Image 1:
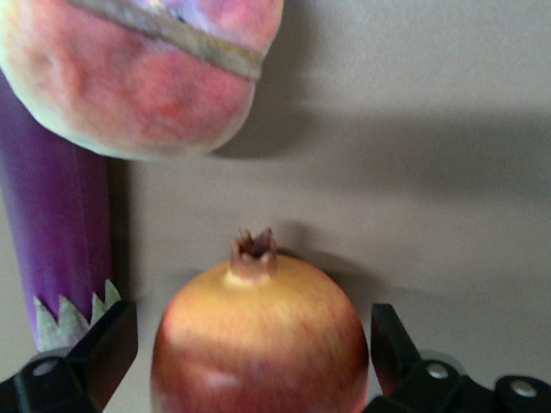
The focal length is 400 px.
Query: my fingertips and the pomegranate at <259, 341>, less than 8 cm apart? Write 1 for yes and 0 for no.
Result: 1
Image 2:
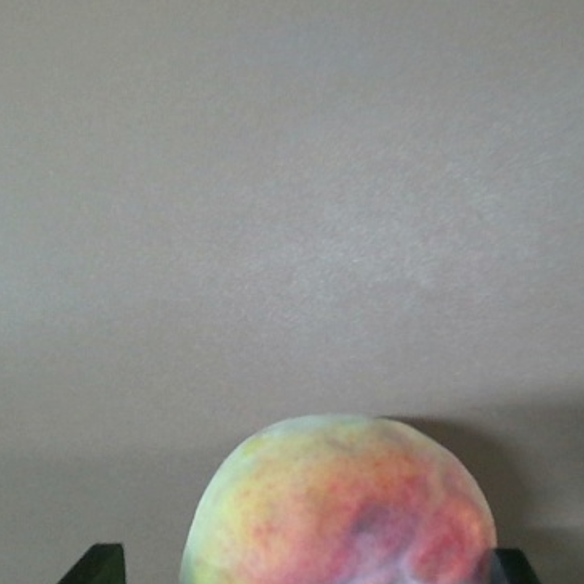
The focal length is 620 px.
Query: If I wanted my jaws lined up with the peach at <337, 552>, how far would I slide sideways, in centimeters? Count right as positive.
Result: 0.7
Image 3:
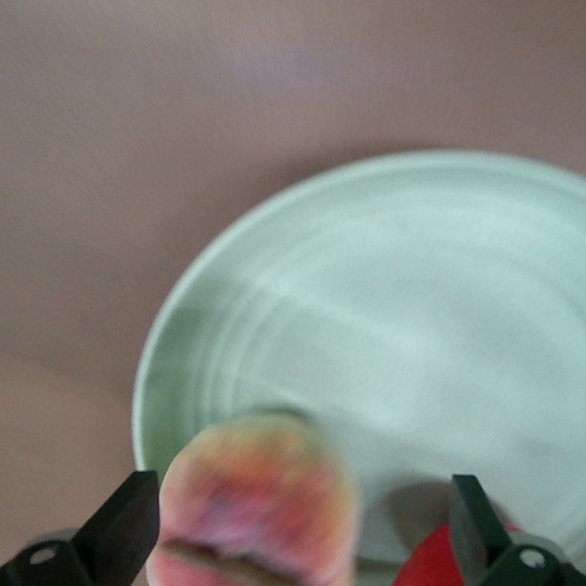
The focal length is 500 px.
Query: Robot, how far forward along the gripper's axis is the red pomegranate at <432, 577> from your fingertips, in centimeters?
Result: 1.6
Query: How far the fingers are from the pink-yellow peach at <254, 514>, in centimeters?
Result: 2.3
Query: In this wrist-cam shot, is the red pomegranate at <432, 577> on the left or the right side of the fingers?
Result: right
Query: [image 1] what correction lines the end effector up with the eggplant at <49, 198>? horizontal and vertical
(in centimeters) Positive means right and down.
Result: -7.9, -4.9
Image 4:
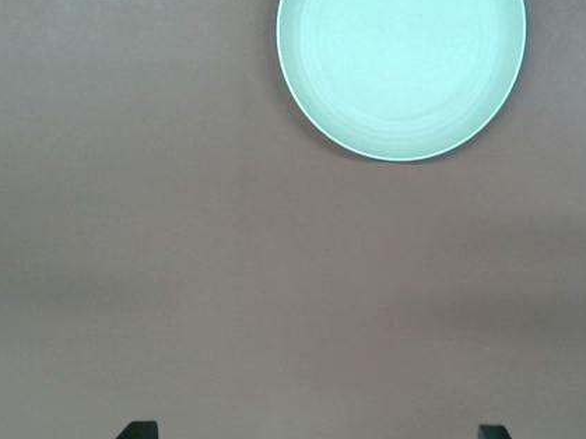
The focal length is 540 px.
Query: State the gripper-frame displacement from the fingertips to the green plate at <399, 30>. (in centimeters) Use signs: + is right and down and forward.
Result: 5.2, -21.5, 36.9
